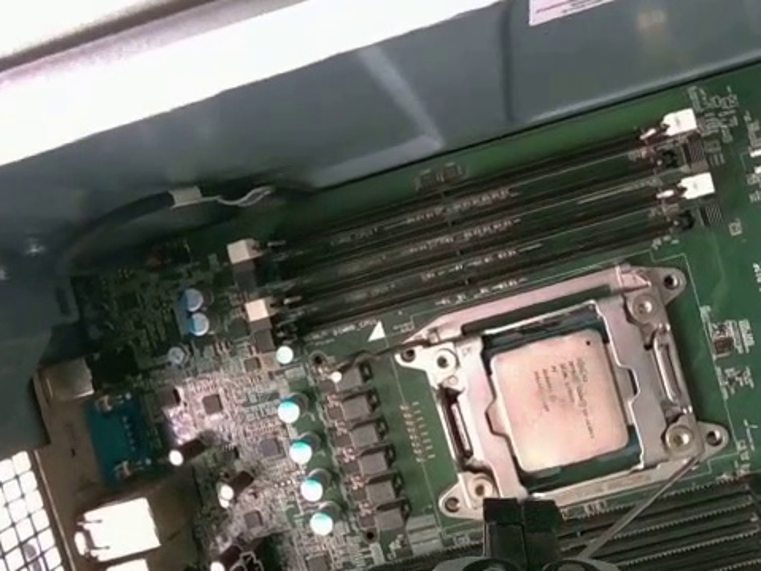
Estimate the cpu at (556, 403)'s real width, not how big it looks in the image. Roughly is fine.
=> 4 cm.
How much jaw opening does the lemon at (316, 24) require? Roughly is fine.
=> Not in the image.
